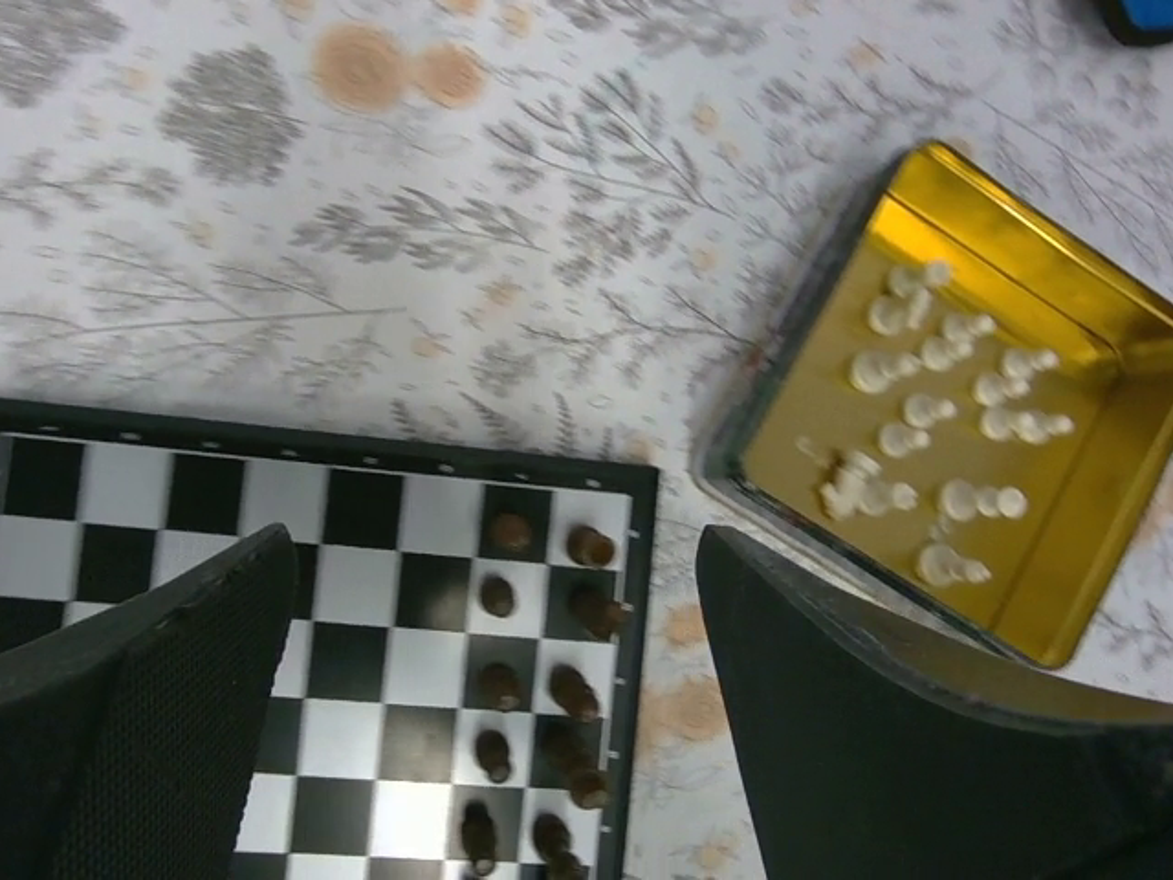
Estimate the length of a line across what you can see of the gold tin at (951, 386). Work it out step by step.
Physical size: about 17.5 cm
Edge pixels: (801, 302), (1150, 497)
Size in pixels = sqrt((1150 - 801)^2 + (497 - 302)^2) = 400 px
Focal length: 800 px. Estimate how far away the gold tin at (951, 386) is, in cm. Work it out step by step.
Depth = focal length * physical size / size in pixels = 800 * 17.5 / 400 = 35.0 cm
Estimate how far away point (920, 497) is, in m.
0.373
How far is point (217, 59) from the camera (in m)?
0.344
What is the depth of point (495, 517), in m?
0.336
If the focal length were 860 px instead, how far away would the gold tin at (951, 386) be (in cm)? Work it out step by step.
Depth = focal length * physical size / size in pixels = 860 * 17.5 / 400 = 37.6 cm
